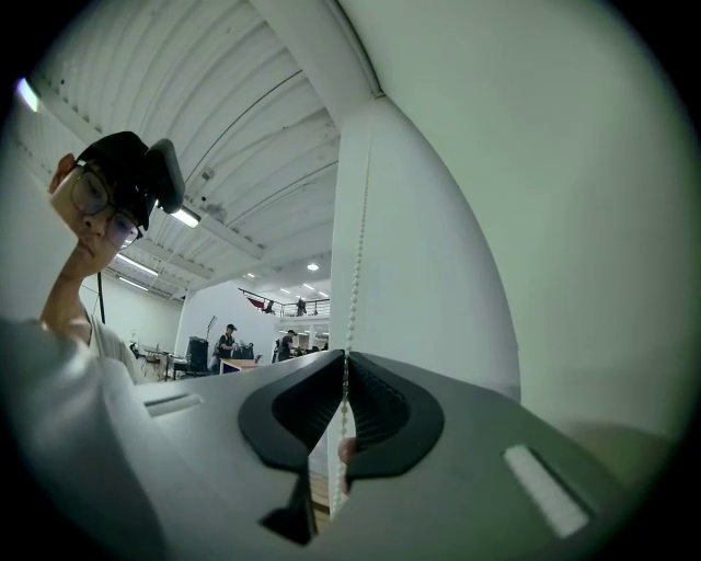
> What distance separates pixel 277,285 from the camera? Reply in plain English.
The z-distance from the camera to pixel 277,285 is 3.91 m.
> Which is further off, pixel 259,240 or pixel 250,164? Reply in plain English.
From the camera's viewpoint, the farther of pixel 259,240 and pixel 250,164 is pixel 259,240.
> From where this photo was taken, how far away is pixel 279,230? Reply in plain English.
The image puts pixel 279,230 at a depth of 1.86 m.
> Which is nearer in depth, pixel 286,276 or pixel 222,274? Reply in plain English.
Weighing pixel 286,276 against pixel 222,274 for camera distance, the nearer is pixel 222,274.
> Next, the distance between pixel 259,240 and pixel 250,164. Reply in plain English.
The 3D distance between pixel 259,240 and pixel 250,164 comes to 1.10 m.
